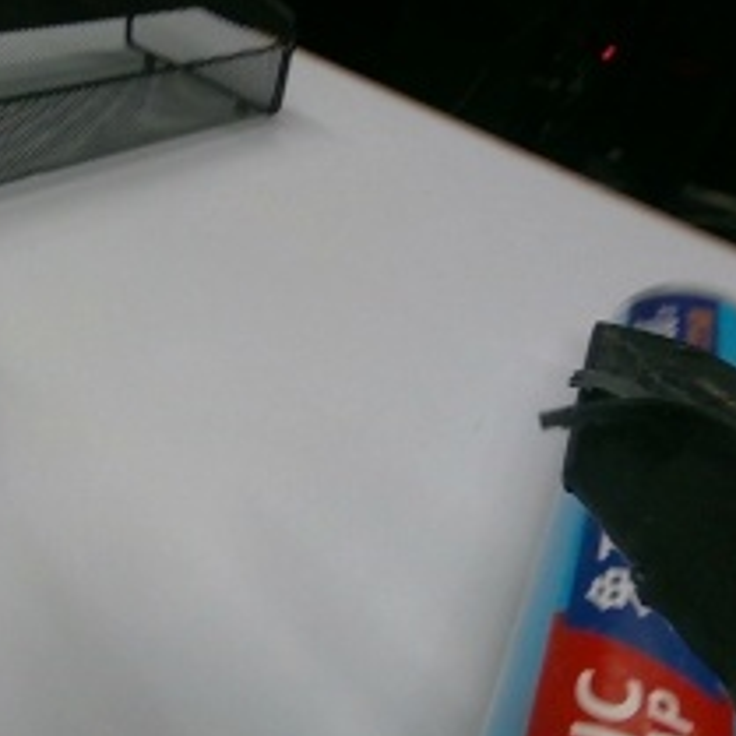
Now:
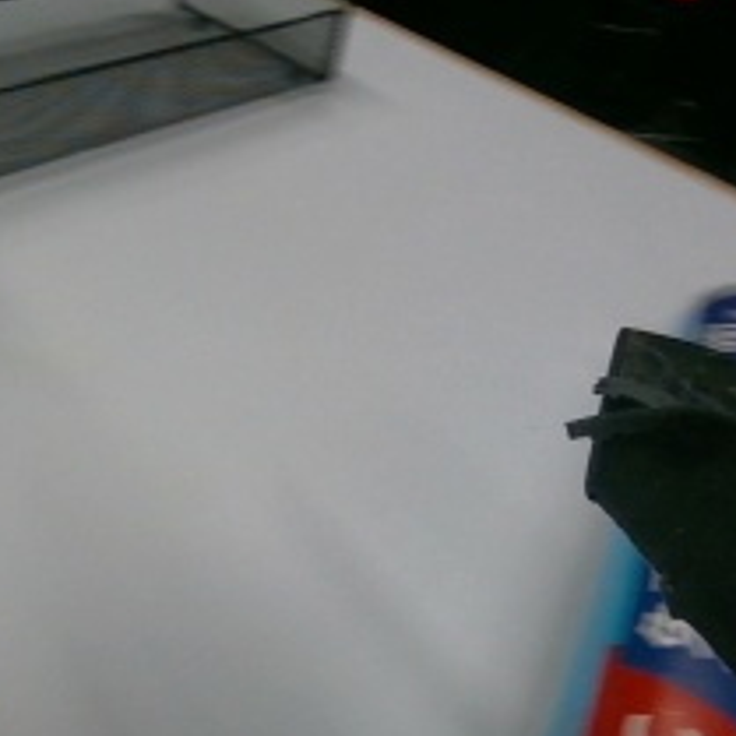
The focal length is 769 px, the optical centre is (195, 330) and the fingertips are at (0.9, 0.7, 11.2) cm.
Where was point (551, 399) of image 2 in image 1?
[495, 402]
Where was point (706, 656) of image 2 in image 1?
[653, 620]
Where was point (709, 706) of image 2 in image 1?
[650, 657]
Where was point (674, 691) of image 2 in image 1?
[616, 646]
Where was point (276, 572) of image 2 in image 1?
[230, 569]
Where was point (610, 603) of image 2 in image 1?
[557, 579]
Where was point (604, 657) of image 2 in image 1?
[551, 623]
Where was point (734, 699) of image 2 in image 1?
[674, 653]
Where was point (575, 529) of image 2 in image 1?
[520, 524]
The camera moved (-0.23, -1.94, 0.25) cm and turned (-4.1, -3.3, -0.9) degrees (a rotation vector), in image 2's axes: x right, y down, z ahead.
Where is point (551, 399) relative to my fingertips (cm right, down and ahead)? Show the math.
Same point in image 1: (495, 402)
Lens distortion: small
Corrected for the turn = (495, 402) rotated by (4.1, 3.3, 0.9) degrees = (545, 353)
Parallax in y = 353 - 399 = -46 px
Pixels from centre = 353 - 330 = 23 px
Depth = (focal length * move down - pixels from centre * move ahead) / parallax = (769 * (-1.94) - 23 * 0.25) / (-46) = (-1491.86 - 5.75) / (-46) = -1497.61 / (-46) = 32.6 cm
Right of the camera = (x - centre x) * depth / focal length = (551 - 195) * 32.6 / 769 = 15.1 cm
Down from the camera = (y - centre y) * depth / focal length = (399 - 330) * 32.6 / 769 = 2.9 cm
Offset = (right, down, depth) - fingertips = (15.1, 2.9, 32.6) - (0.9, 0.7, 11.2) = (14.2, 2.2, 21.4) cm
Between the fingers? no
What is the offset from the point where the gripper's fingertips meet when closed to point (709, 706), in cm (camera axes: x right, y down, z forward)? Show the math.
Same point in image 1: (650, 657)
Lens distortion: small
Corrected for the turn = (650, 657) rotated by (4.1, 3.3, 0.9) degrees = (693, 612)
Parallax in y = 612 - 706 = -94 px
Pixels from centre = 612 - 330 = 282 px
Depth = (focal length * move down - pixels from centre * move ahead) / parallax = (769 * (-1.94) - 282 * 0.25) / (-94) = (-1491.86 - 70.5) / (-94) = -1562.36 / (-94) = 16.6 cm
Right of the camera = (x - centre x) * depth / focal length = (709 - 195) * 16.6 / 769 = 11.1 cm
Down from the camera = (y - centre y) * depth / focal length = (706 - 330) * 16.6 / 769 = 8.1 cm
Offset = (right, down, depth) - fingertips = (11.1, 8.1, 16.6) - (0.9, 0.7, 11.2) = (10.2, 7.4, 5.4) cm
Between the fingers? no
